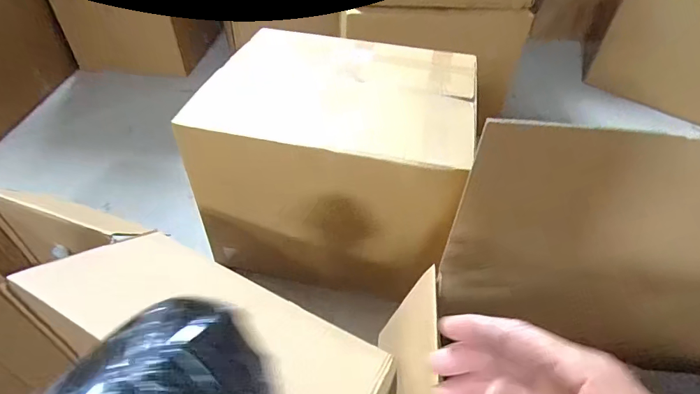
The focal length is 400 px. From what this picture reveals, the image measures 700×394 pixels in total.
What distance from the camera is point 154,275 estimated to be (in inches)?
21.31

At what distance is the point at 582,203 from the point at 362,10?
87.5cm

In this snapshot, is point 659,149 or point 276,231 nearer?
point 659,149

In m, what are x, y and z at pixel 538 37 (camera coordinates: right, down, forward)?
(0.902, -0.762, 1.933)

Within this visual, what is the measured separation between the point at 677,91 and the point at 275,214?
1.634 m

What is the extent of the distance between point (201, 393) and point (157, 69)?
227.1 centimetres

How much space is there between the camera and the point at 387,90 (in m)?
0.798

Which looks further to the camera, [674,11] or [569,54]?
[569,54]

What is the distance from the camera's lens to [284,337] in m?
0.497

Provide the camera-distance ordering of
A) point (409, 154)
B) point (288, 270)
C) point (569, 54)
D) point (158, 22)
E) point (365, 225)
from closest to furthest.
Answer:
1. point (409, 154)
2. point (365, 225)
3. point (288, 270)
4. point (569, 54)
5. point (158, 22)

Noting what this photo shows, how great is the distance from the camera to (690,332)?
1.985 ft

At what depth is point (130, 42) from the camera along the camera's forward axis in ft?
6.621

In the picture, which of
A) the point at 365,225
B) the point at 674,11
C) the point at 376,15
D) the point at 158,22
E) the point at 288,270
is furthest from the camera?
the point at 158,22

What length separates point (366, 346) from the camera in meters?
0.519

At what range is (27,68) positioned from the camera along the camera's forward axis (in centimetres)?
137.8

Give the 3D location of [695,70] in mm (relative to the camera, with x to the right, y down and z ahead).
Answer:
(1239, -455, 1453)

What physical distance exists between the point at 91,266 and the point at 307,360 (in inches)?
11.10

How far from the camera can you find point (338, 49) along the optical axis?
935 mm

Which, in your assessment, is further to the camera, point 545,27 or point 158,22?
point 158,22

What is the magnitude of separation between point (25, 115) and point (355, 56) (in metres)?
1.174

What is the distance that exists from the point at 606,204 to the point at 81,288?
0.593 m

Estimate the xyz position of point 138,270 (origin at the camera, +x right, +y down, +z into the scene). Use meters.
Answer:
(-0.277, 0.096, 0.531)

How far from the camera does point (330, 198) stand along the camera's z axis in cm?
77.9
